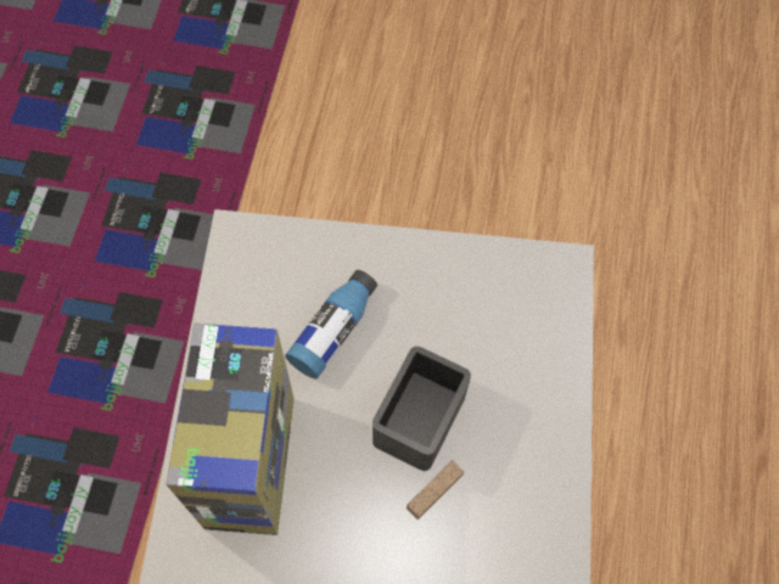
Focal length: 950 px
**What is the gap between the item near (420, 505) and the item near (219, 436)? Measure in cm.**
around 12.5 centimeters

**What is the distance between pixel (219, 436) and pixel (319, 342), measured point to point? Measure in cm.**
around 22.1 centimeters

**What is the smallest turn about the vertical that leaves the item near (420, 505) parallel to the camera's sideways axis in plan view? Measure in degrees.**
around 44°

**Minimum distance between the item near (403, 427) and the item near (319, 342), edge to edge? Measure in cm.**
around 7.1 centimeters

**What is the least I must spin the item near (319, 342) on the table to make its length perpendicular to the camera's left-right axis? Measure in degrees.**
around 31°

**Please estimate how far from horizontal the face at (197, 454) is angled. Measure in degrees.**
around 0°

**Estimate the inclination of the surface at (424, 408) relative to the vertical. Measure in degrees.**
around 90°

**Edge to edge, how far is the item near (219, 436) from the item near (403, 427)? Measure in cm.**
around 8.6 centimeters

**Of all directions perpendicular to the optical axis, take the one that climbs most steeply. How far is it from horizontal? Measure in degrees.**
around 25°

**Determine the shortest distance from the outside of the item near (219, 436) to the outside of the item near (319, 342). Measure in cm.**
around 2.8 centimeters

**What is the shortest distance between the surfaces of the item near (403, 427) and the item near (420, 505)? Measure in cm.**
around 1.2 centimeters

